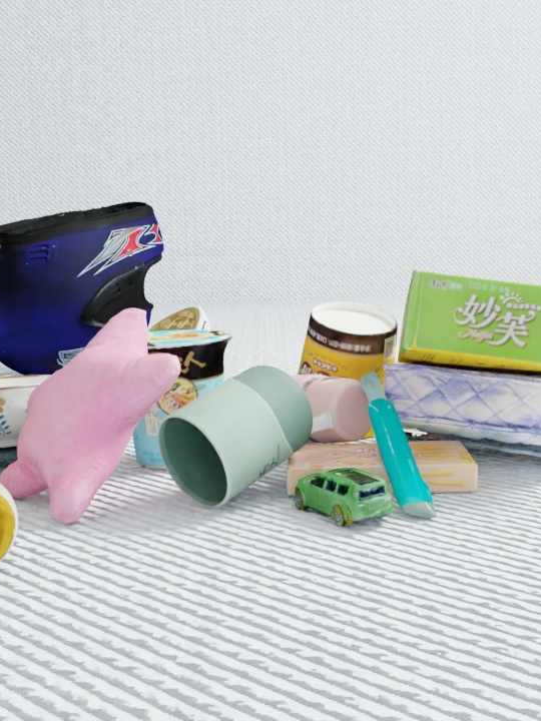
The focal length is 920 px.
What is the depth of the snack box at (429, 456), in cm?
78.8
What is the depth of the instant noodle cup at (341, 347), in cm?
98.0
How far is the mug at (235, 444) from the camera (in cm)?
75.5
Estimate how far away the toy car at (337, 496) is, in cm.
70.0
